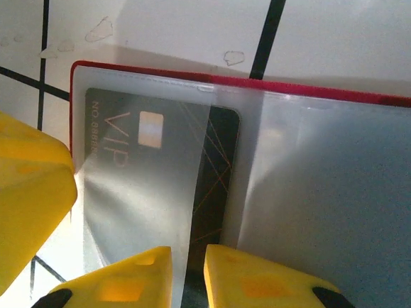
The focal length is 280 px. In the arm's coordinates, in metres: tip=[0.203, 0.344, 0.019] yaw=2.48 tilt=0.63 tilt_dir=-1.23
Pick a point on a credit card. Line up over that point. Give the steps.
Credit card: pixel (141, 175)
Going straight down, the gripper lands at: (189, 260)
Error right in the image ≈ -0.017 m
Error up in the image ≈ 0.028 m
Image right, in the arm's axes = (cos(yaw), sin(yaw)) = (cos(2.48), sin(2.48)) = (-0.789, 0.614)
Image up, in the arm's axes = (-sin(yaw), cos(yaw)) = (-0.614, -0.789)
Move = error right × image right + error up × image up = -0.017 × (-0.789, 0.614) + 0.028 × (-0.614, -0.789) = (-0.004, -0.033) m
Target = tip + move = (0.203, 0.344) + (-0.004, -0.033) = (0.199, 0.311) m
Distance to move = √((-0.004)² + (-0.033)²) = 0.033 m
Lined up to begin with (within 0.02 m)? 0.033 ≥ 0.02, so no
